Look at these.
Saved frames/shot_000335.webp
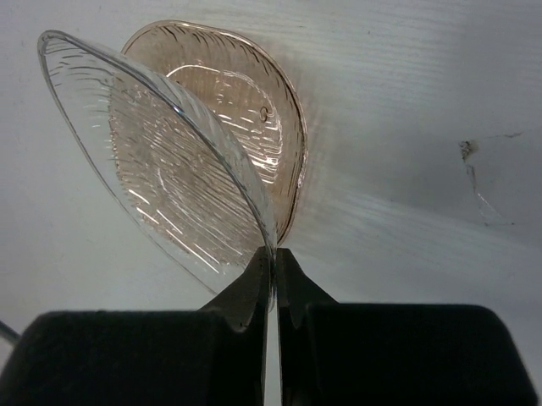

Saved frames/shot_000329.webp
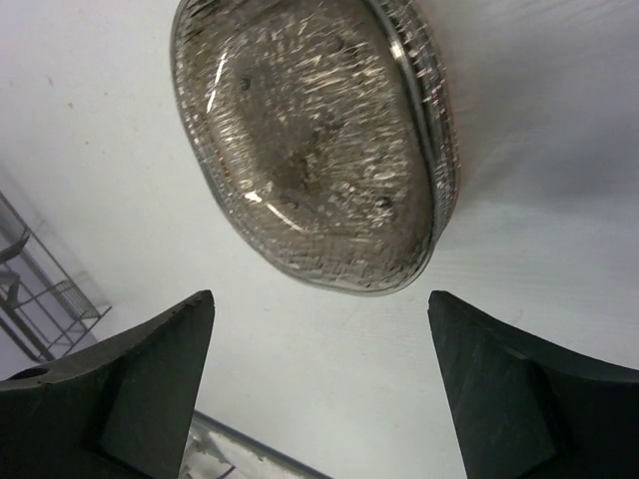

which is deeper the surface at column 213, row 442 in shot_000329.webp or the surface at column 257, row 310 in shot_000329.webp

the surface at column 213, row 442 in shot_000329.webp

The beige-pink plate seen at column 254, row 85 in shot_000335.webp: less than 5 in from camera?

no

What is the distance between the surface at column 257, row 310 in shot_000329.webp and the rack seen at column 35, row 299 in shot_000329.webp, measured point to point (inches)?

24.6 in

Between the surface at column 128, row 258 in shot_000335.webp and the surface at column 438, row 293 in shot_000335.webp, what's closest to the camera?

the surface at column 438, row 293 in shot_000335.webp

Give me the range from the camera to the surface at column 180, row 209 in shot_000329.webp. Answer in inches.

13.0 in

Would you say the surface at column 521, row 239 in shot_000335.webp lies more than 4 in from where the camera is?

yes

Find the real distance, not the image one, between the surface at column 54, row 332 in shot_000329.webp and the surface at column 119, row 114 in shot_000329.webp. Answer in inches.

25.4 in

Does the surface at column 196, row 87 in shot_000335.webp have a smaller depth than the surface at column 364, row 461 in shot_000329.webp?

yes

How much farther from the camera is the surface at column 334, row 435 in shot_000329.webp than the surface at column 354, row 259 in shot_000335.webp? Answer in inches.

7.9 in

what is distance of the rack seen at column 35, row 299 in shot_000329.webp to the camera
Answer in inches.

29.0 in

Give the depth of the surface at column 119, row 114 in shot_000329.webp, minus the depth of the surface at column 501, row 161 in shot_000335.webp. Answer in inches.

6.3 in

